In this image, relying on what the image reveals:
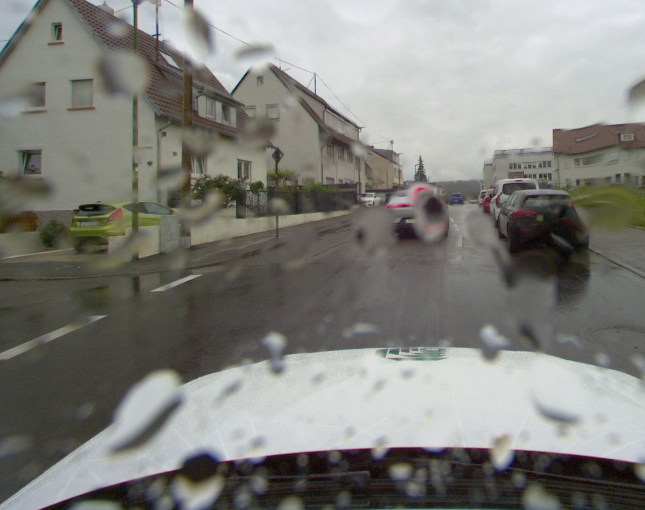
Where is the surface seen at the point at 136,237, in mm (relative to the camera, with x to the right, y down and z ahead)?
(-4270, -500, 11441)

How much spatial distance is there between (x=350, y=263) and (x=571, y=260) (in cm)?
462

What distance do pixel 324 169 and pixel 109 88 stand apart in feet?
63.6

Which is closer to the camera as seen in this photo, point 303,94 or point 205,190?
point 205,190

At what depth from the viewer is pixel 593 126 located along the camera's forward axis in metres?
58.2

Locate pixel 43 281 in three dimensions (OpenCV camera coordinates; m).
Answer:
(-5.33, 0.40, 9.98)

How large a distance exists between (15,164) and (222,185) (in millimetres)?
8863

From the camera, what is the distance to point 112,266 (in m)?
11.4

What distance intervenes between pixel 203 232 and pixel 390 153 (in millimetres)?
58113

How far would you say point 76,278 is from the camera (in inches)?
401

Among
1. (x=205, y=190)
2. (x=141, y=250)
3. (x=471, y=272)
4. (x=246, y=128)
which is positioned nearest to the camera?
(x=471, y=272)

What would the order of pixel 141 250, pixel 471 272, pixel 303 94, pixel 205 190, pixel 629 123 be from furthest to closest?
1. pixel 629 123
2. pixel 303 94
3. pixel 205 190
4. pixel 141 250
5. pixel 471 272

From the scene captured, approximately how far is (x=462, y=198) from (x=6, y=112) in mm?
43518

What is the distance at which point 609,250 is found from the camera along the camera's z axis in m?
8.68

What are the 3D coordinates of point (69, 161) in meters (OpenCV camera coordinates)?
(-9.77, -3.79, 19.06)

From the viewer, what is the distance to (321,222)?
21864 mm

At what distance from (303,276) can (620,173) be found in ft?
203

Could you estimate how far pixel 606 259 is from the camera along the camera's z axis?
8088 millimetres

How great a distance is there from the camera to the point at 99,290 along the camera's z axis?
13437 mm

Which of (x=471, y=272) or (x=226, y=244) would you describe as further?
(x=226, y=244)

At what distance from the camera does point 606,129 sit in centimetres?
5645

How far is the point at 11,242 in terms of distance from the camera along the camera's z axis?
60.3 feet

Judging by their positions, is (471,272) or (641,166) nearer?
(471,272)
